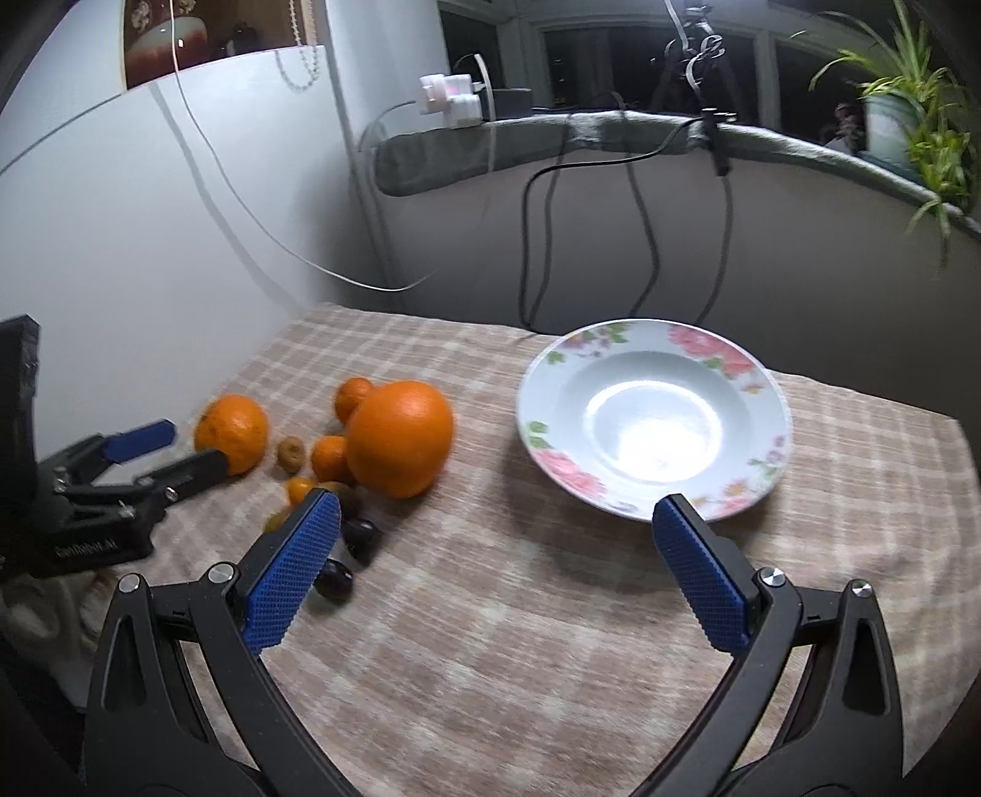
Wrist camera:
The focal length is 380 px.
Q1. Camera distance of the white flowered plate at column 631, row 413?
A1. 0.246 m.

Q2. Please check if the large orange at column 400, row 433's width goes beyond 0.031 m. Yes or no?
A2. Yes.

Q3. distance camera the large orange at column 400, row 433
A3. 0.200 m.

